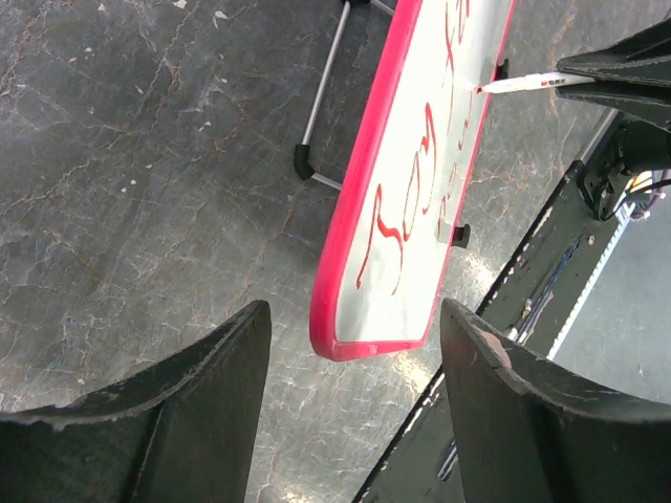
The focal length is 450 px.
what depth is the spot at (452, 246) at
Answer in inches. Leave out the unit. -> 16.4
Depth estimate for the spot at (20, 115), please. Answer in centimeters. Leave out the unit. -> 25.1
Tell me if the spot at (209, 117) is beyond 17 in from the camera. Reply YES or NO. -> NO
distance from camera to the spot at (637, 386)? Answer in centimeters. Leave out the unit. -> 59.9
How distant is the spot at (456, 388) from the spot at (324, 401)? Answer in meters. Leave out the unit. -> 0.251
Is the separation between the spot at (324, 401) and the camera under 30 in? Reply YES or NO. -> YES
